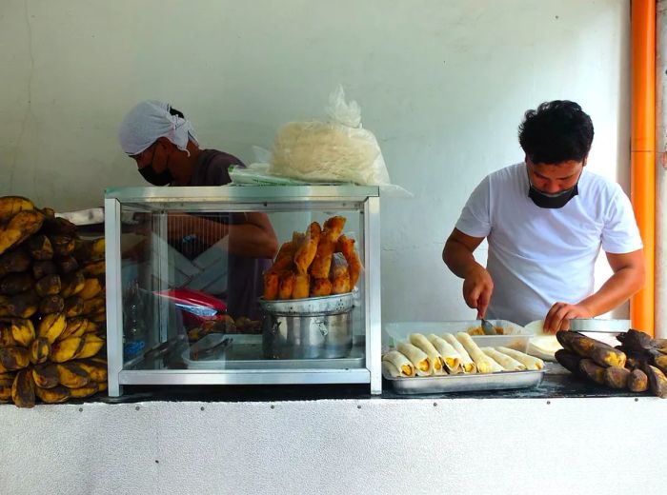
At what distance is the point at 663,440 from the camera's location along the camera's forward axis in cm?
136

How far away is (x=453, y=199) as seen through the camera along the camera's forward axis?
3004 mm

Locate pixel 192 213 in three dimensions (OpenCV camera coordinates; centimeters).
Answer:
(-38, -9, 151)

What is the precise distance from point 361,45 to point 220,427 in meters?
2.17

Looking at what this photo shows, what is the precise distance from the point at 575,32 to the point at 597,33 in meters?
0.12

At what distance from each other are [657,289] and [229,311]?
7.76ft

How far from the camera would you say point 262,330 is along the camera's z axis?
1503 millimetres

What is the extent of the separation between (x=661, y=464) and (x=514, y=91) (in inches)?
82.1

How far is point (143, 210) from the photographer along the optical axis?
4.82ft

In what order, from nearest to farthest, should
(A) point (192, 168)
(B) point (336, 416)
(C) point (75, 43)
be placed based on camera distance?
1. (B) point (336, 416)
2. (A) point (192, 168)
3. (C) point (75, 43)

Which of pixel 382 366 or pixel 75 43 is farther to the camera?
pixel 75 43

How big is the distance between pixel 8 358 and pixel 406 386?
93cm

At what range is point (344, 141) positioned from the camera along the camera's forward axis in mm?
1385

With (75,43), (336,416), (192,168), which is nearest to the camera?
(336,416)

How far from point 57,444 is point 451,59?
8.17ft

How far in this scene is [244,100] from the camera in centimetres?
287

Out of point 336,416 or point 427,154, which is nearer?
point 336,416

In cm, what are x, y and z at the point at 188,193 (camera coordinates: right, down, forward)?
(-35, -13, 135)

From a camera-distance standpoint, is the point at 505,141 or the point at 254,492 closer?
the point at 254,492

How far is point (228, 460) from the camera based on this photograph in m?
1.33

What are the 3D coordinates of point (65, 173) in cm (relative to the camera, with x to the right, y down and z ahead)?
(-137, -38, 287)

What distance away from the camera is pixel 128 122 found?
2242 millimetres

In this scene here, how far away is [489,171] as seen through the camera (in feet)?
9.81
